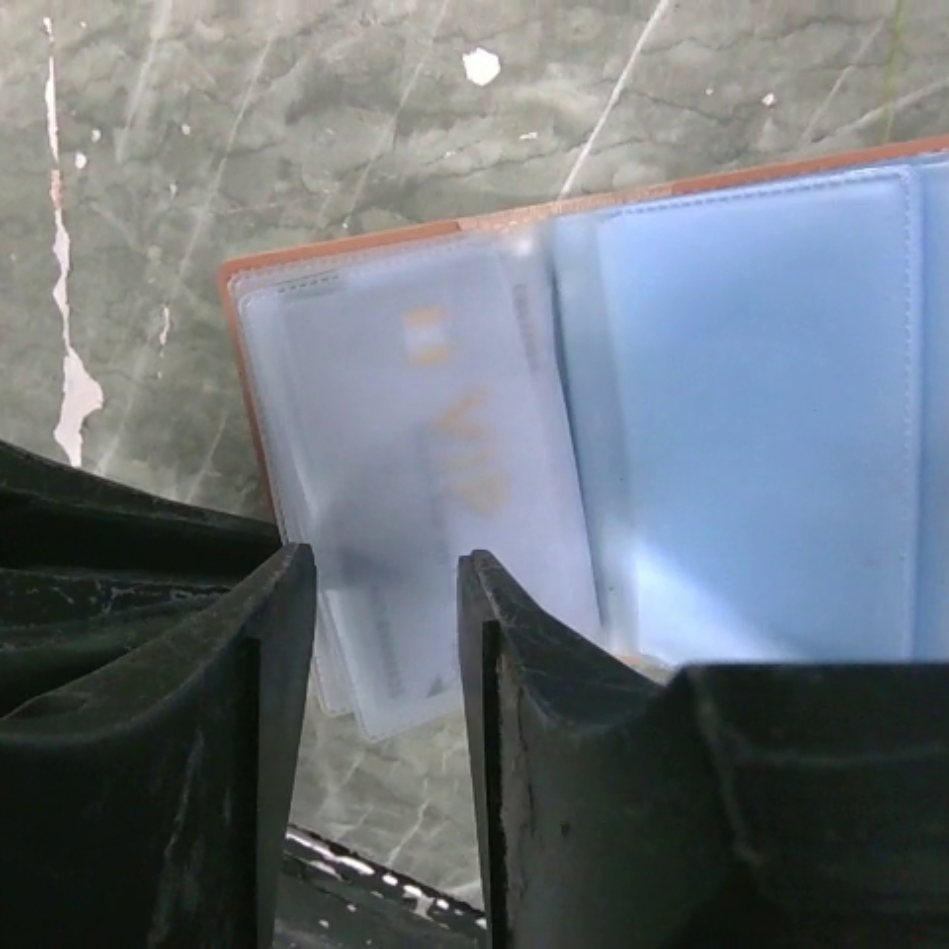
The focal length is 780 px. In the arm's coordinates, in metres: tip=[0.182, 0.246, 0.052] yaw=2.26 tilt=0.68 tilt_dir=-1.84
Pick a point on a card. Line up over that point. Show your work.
Card: pixel (422, 495)
Spot straight below the gripper: (418, 540)
Gap right in the image ≈ 0.000 m
Gap up in the image ≈ 0.009 m
Image right, in the arm's axes = (cos(yaw), sin(yaw)) = (cos(2.26), sin(2.26)) = (-0.636, 0.772)
Image up, in the arm's axes = (-sin(yaw), cos(yaw)) = (-0.772, -0.636)
Move = gap right × image right + gap up × image up = 0.000 × (-0.636, 0.772) + 0.009 × (-0.772, -0.636) = (-0.007, -0.006) m
Target = tip + move = (0.182, 0.246) + (-0.007, -0.006) = (0.175, 0.240) m
Length of the move = √((-0.007)² + (-0.006)²) = 0.009 m
Lined up to begin with (within 0.02 m)? 0.009 < 0.02, so yes
